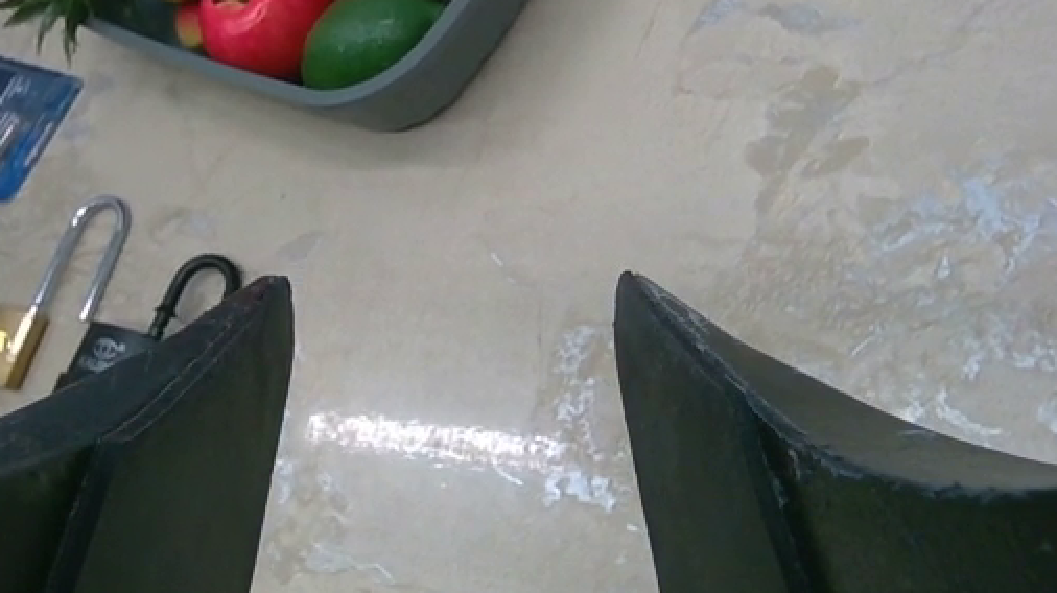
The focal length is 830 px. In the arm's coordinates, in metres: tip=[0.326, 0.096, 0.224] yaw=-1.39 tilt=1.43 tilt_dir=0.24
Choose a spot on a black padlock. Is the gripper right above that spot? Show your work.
Black padlock: at (109, 343)
Spot straight below the gripper: (683, 498)
Gap right in the picture ≈ -0.281 m
Gap up in the picture ≈ 0.095 m
Picture right, in the arm's axes = (cos(yaw), sin(yaw)) = (cos(-1.39), sin(-1.39)) = (0.180, -0.984)
Picture up, in the arm's axes = (-sin(yaw), cos(yaw)) = (0.984, 0.180)
Move = gap right × picture right + gap up × picture up = -0.281 × (0.180, -0.984) + 0.095 × (0.984, 0.180) = (0.043, 0.294) m
Target = tip + move = (0.326, 0.096) + (0.043, 0.294) = (0.369, 0.390) m
Length of the move = √(0.043² + 0.294²) = 0.297 m
Lined up (within 0.02 m)? 0.297 ≥ 0.02, so no
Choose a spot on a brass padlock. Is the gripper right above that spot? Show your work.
Brass padlock: at (3, 337)
Spot straight below the gripper: (683, 498)
Gap right in the picture ≈ -0.383 m
Gap up in the picture ≈ 0.118 m
Picture right, in the arm's axes = (cos(yaw), sin(yaw)) = (cos(-1.39), sin(-1.39)) = (0.180, -0.984)
Picture up, in the arm's axes = (-sin(yaw), cos(yaw)) = (0.984, 0.180)
Move = gap right × picture right + gap up × picture up = -0.383 × (0.180, -0.984) + 0.118 × (0.984, 0.180) = (0.047, 0.398) m
Target = tip + move = (0.326, 0.096) + (0.047, 0.398) = (0.373, 0.494) m
Length of the move = √(0.047² + 0.398²) = 0.401 m
Lined up (within 0.02 m)? 0.401 ≥ 0.02, so no
